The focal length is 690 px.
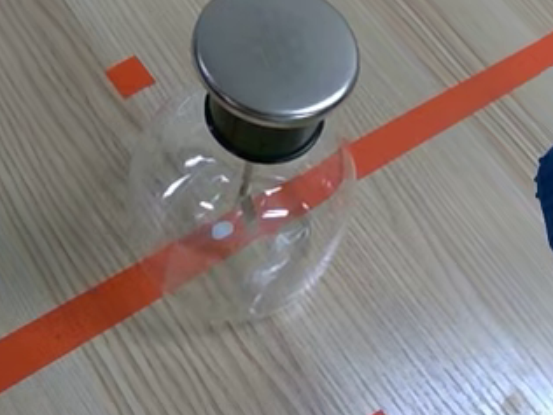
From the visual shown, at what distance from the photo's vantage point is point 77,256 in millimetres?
319

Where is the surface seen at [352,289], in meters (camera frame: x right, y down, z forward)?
(0.037, 0.039, 0.332)

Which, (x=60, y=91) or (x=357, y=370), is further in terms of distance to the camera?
(x=60, y=91)

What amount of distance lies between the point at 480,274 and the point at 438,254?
0.024m

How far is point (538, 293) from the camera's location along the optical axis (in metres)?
0.345

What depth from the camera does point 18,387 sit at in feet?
0.965

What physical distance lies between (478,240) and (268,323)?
11.8 cm

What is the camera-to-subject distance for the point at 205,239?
0.252m

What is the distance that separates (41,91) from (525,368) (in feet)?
0.903

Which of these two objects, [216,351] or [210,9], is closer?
[210,9]

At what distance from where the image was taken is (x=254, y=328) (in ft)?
1.044

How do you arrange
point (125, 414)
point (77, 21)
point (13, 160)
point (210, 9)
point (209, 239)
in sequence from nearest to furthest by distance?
point (210, 9)
point (209, 239)
point (125, 414)
point (13, 160)
point (77, 21)

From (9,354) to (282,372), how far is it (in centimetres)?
11.5

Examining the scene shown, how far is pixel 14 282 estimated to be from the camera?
12.23 inches

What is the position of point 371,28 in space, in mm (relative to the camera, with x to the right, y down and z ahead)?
(57, -107, 400)

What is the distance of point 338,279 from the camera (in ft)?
1.094

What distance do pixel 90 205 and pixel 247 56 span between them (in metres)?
0.164

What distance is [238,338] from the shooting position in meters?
0.315

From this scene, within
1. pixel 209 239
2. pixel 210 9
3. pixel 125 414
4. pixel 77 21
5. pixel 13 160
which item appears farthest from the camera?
pixel 77 21

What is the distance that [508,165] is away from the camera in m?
0.375

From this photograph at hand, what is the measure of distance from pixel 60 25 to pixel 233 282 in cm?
18.5

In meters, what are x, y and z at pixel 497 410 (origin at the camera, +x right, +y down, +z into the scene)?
(0.102, 0.094, 0.318)

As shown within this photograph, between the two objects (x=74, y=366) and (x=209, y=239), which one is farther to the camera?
(x=74, y=366)
